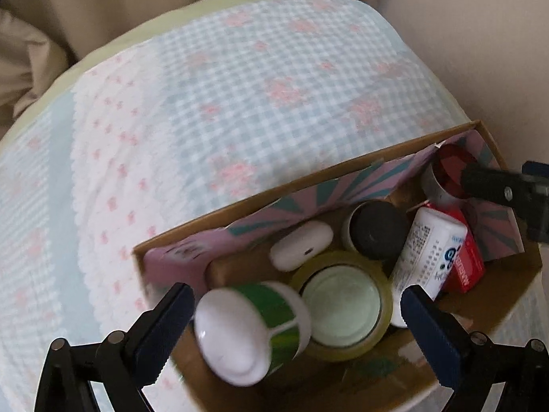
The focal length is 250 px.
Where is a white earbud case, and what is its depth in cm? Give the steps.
Location: (303, 245)
Endpoints: (272, 264), (330, 225)
Span in the image = √((330 − 272)² + (264 − 225)²) = 70 px
Physical span ≈ 6.4 cm
Distance = focal length × physical span ÷ span in the image = 250 × 6.4 ÷ 70 = 22.9 cm
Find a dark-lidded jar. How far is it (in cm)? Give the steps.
Location: (376, 227)
Endpoints: (348, 216), (404, 244)
Span in the image = √((404 − 348)² + (244 − 216)²) = 63 px
Physical span ≈ 5.7 cm
Distance = focal length × physical span ÷ span in the image = 250 × 5.7 ÷ 63 = 22.6 cm
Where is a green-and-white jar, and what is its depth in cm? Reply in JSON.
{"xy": [251, 331], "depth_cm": 14.9}
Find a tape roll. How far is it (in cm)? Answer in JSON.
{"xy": [340, 303], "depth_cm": 19.3}
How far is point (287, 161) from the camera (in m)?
0.277
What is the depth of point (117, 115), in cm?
27.1
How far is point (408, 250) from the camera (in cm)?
19.5
